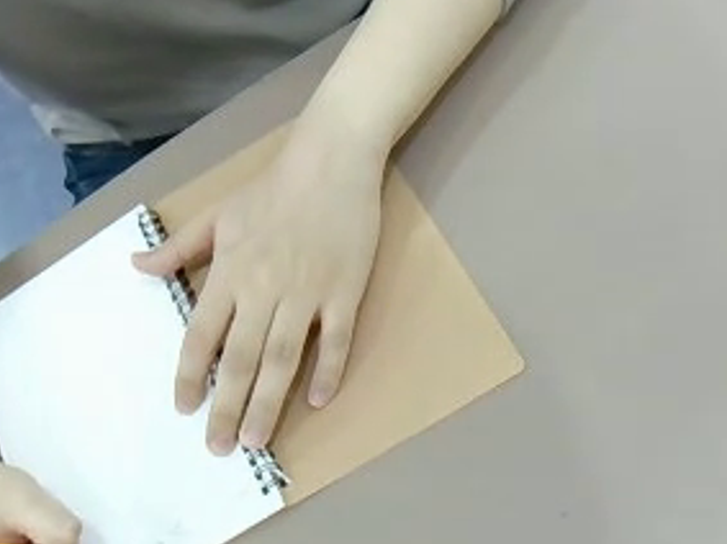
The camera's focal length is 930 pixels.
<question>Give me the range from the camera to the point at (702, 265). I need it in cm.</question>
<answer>around 44.8cm</answer>
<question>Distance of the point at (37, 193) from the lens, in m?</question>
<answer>around 1.758m</answer>
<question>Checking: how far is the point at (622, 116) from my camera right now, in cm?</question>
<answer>around 49.6cm</answer>
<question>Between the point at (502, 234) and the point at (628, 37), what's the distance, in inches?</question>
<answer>around 5.8in</answer>
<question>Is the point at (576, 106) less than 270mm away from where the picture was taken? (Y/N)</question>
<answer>N</answer>
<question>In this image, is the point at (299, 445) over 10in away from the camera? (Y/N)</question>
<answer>Y</answer>
